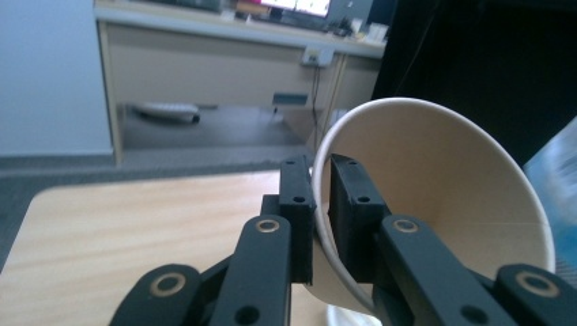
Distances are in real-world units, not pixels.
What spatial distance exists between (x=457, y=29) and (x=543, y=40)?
366 mm

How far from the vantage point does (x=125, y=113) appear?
1938 mm

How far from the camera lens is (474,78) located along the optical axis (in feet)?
4.444

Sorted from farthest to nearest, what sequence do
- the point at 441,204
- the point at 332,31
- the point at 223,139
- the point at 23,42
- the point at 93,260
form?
the point at 223,139
the point at 332,31
the point at 23,42
the point at 93,260
the point at 441,204

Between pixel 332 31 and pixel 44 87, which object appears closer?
pixel 44 87

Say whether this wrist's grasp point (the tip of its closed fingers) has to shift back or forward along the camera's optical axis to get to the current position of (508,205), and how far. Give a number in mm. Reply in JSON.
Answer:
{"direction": "forward", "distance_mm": 23}

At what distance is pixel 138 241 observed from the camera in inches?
14.44

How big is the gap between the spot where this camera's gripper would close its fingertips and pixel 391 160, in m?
0.080

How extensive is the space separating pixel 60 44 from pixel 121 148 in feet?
1.681

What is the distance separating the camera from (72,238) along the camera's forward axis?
35.1 centimetres

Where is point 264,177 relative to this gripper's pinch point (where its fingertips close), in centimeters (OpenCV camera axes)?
(-5.4, 1.9, 43.2)

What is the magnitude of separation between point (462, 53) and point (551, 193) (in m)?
1.455

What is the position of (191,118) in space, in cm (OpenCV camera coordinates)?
(-66.4, -30.1, 200.2)

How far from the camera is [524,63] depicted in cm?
116.0

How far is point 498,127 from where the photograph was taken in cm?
126.7

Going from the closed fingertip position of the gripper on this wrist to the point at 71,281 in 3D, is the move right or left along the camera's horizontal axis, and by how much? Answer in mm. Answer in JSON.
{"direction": "left", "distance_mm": 237}

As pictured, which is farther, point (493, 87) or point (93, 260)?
point (493, 87)

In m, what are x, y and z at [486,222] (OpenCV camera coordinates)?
(0.099, 0.030, 0.148)

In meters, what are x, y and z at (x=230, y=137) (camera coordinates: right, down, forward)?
(-0.380, -0.165, 1.925)

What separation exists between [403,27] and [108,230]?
1.452 m

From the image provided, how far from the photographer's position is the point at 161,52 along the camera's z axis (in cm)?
129.1

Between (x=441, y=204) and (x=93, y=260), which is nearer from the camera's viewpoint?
(x=441, y=204)

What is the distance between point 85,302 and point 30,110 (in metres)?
1.319

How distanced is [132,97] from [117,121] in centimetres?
15.1

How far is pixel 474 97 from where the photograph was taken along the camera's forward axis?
1360 millimetres

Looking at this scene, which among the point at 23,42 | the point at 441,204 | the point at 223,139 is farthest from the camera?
the point at 223,139

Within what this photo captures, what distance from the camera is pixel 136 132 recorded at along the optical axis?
1.749 m
